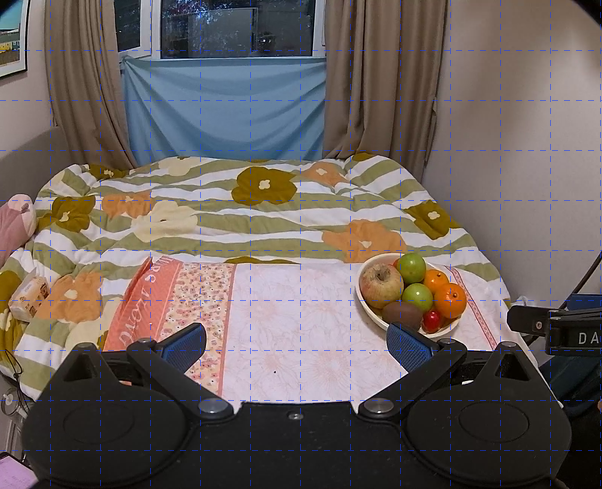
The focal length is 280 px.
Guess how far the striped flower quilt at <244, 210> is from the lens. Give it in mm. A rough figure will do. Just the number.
1011
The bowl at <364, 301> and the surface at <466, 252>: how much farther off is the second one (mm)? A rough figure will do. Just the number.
397
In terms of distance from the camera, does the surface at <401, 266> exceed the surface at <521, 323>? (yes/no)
Yes.
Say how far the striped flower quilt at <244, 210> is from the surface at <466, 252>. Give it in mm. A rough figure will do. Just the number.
808
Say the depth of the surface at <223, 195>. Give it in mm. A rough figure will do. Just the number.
1083
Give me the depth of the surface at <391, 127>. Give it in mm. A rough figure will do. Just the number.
1327
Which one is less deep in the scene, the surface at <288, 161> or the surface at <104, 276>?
surface at <104, 276>
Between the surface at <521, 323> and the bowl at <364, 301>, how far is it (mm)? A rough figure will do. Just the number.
295
